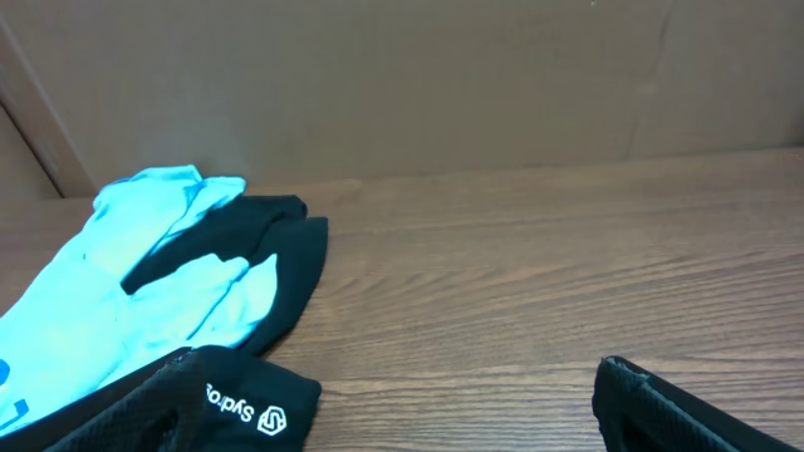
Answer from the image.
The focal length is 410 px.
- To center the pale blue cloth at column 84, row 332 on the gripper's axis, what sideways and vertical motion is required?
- left by 26.5 centimetres; down by 15.4 centimetres
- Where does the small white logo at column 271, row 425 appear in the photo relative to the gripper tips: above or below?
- below
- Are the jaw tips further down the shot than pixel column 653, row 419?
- no
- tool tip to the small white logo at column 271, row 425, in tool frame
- left by 8.2 centimetres; down by 15.0 centimetres; forward by 10.2 centimetres
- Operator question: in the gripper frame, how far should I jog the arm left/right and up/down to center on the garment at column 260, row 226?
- left by 16.8 centimetres; down by 13.9 centimetres
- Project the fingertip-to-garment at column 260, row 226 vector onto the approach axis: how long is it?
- about 35.9 centimetres
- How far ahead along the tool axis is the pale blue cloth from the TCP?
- about 19.1 centimetres
